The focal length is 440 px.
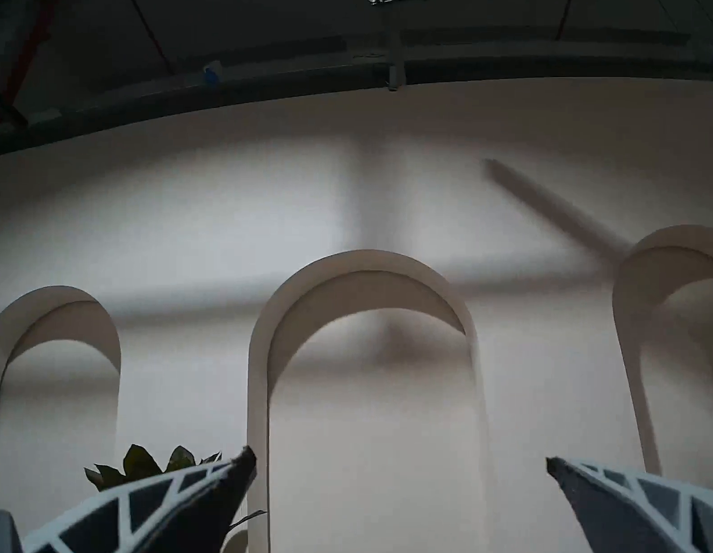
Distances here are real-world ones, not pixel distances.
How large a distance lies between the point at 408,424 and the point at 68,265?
1.528m

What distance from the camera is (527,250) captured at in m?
1.565

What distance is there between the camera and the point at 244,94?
208.7 centimetres

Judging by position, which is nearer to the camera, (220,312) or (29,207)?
(220,312)

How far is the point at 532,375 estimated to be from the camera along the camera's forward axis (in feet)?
4.498

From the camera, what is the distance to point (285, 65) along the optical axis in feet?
6.686

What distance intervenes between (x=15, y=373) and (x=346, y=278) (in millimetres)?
1554

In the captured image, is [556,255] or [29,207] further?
[29,207]

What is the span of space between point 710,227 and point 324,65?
1756 millimetres

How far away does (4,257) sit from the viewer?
1893 millimetres

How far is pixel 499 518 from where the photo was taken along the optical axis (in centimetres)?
120.2

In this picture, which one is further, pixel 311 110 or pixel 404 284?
pixel 311 110

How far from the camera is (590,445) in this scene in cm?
124.7

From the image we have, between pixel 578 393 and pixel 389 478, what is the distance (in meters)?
0.720

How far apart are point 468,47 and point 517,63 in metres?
0.236

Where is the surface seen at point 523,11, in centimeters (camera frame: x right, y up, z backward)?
(127.4, 212.8, -332.6)

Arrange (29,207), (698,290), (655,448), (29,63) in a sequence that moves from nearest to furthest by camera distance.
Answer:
(655,448), (698,290), (29,207), (29,63)

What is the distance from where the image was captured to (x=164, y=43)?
139.66 inches

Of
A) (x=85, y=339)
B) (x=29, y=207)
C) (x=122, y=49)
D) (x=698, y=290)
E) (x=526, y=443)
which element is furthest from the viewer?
(x=122, y=49)

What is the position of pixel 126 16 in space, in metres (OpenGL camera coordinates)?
(-1.781, 2.011, -3.310)

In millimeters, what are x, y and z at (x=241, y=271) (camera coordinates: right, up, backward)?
(-434, 24, -1682)

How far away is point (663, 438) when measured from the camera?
138.2 cm

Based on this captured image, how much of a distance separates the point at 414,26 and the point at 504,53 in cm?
169.6
